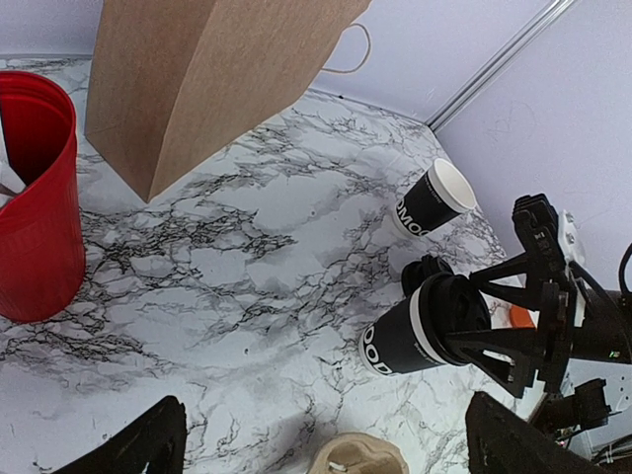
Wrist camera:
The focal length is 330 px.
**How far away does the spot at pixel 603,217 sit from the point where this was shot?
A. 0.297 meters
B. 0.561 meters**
B. 0.561 meters

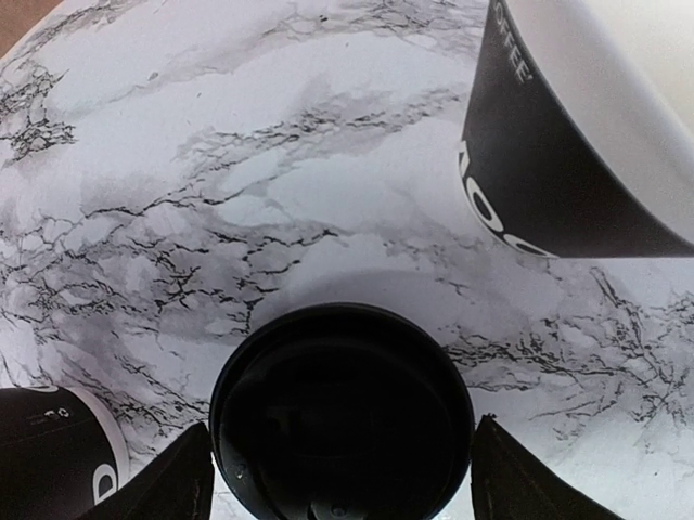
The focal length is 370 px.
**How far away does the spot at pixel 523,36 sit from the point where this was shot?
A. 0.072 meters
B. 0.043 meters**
B. 0.043 meters

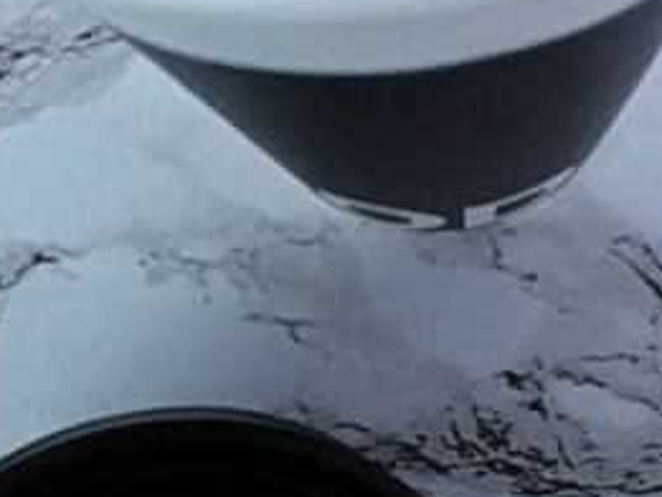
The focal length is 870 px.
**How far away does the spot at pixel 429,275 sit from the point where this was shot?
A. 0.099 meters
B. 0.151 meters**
B. 0.151 meters

